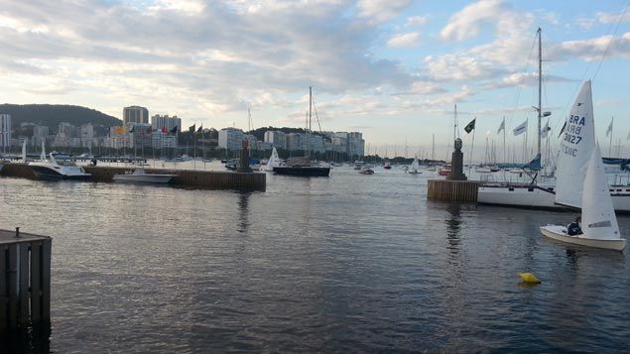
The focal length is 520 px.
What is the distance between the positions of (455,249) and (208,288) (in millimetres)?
14302

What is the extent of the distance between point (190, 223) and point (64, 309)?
1934 centimetres

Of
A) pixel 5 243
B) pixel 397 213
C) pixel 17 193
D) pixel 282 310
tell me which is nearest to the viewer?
pixel 5 243

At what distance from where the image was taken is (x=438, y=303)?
54.4ft

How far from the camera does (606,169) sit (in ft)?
185

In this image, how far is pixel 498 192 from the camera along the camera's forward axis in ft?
177

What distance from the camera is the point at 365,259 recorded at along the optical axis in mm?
23250

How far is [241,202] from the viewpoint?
5162cm

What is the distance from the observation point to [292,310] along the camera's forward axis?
1540 cm

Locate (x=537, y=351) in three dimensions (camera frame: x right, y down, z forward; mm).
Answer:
(5503, 4323, 12867)

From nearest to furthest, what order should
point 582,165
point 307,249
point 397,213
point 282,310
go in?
point 282,310, point 307,249, point 582,165, point 397,213

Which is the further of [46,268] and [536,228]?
[536,228]

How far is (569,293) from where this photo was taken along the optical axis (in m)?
18.5

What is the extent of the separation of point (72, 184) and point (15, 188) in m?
11.5

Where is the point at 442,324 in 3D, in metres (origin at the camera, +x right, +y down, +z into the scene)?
(3.59, 4.14, 14.56)

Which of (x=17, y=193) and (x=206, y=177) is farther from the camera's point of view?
(x=206, y=177)

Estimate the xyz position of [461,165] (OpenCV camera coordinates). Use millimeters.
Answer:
(17809, -1444, 63031)

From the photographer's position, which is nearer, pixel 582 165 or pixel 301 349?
pixel 301 349

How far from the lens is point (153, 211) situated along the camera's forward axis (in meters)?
41.1

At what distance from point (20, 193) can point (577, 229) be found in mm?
53956

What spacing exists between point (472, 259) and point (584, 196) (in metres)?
7.58

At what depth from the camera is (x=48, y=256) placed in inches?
514

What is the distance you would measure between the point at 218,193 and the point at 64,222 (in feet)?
101
